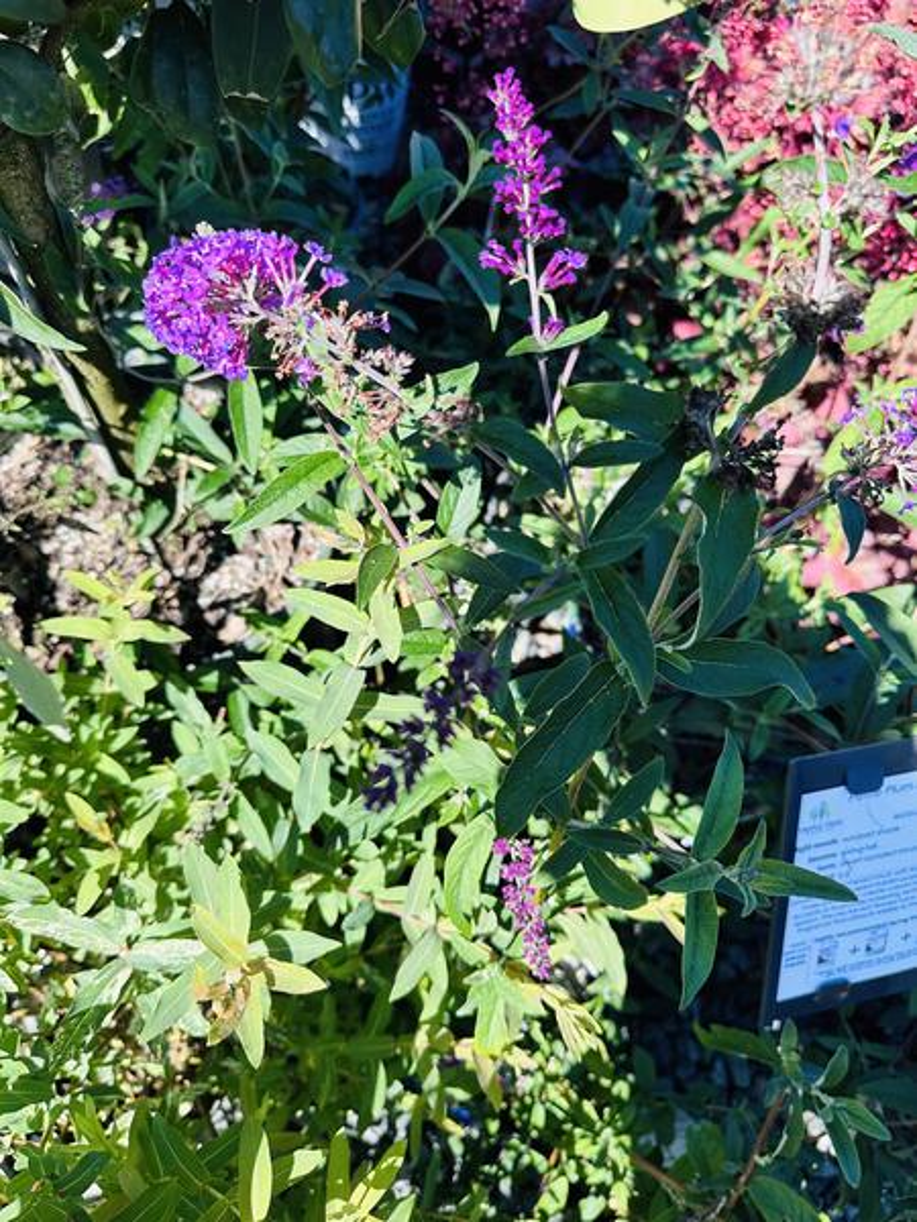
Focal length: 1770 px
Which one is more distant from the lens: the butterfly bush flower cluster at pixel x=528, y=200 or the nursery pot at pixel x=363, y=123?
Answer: That would be the nursery pot.
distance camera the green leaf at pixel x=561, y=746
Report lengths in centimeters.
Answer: 71.8 centimeters, roughly.
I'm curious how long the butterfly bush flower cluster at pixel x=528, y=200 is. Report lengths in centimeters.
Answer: My estimate is 11.6 centimeters.
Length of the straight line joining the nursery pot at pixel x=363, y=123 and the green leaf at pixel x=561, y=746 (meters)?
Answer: Approximately 0.664 meters.
